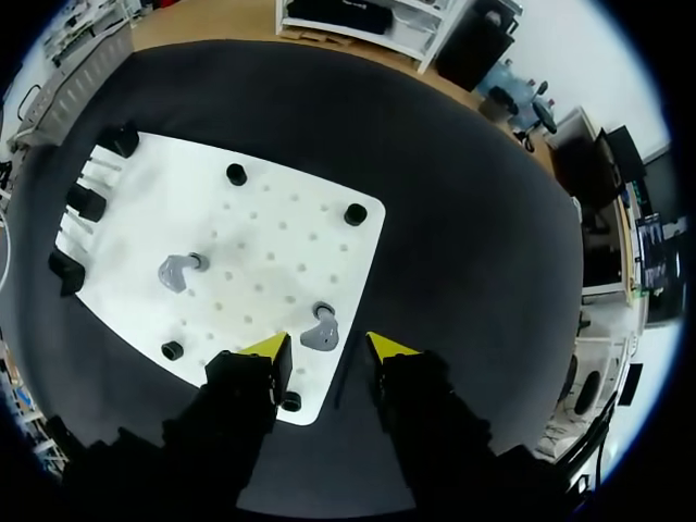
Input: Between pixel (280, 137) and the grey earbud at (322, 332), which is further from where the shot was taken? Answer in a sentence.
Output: Seen from the camera, of the grey earbud at (322, 332) and pixel (280, 137) the further one is pixel (280, 137).
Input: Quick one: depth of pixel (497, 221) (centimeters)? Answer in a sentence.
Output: The distance between the lens and pixel (497, 221) is 17.6 centimeters.
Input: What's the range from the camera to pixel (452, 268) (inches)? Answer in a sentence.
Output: Measured from the camera, pixel (452, 268) is 6.3 inches away.
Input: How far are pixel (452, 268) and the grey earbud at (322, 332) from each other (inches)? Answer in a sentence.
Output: The 3D distance between pixel (452, 268) and the grey earbud at (322, 332) comes to 4.5 inches.
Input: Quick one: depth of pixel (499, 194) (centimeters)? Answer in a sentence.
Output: From the lens, pixel (499, 194) is about 18.4 centimeters away.
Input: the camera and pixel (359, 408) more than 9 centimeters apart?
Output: yes
